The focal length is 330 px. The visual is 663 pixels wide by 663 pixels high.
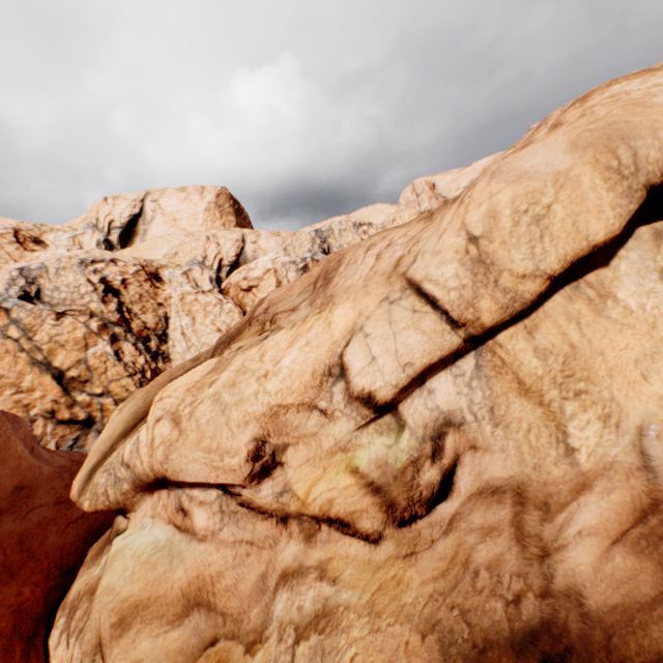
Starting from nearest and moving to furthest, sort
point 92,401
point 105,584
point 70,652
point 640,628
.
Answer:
point 640,628, point 105,584, point 70,652, point 92,401

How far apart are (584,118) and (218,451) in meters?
10.1

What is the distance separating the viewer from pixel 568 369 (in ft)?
19.4

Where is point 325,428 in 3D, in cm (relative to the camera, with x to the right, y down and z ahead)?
(-11, 191, 655)

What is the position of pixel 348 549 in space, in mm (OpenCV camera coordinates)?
(340, 4343, 6602)

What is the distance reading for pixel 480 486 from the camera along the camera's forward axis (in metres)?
6.21

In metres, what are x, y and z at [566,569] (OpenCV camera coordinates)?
(3.82, 3.87, 5.39)

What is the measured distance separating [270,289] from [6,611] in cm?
3321

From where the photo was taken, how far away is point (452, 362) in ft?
22.5

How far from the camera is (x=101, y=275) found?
30.0 meters

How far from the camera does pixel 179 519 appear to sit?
7.36 m

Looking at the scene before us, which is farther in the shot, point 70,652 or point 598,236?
point 70,652

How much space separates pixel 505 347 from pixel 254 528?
20.7 ft

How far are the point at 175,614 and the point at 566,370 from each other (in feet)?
29.1

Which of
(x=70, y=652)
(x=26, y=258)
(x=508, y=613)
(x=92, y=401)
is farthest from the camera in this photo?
(x=26, y=258)

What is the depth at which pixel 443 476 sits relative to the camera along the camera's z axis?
630 cm

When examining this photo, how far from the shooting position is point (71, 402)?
88.8 feet

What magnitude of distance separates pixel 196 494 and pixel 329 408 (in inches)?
135

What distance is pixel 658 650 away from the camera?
15.2ft

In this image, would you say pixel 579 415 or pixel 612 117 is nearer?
pixel 579 415

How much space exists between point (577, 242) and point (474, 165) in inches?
1869

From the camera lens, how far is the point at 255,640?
20.8 feet
